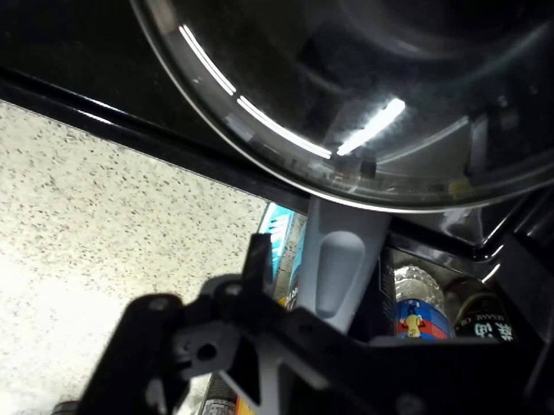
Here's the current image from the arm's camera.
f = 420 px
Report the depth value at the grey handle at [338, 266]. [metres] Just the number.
0.205
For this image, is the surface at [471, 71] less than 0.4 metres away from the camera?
Yes
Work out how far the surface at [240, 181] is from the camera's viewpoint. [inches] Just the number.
11.5
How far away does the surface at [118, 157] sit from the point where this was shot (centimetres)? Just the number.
37.2
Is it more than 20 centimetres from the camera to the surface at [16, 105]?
Yes
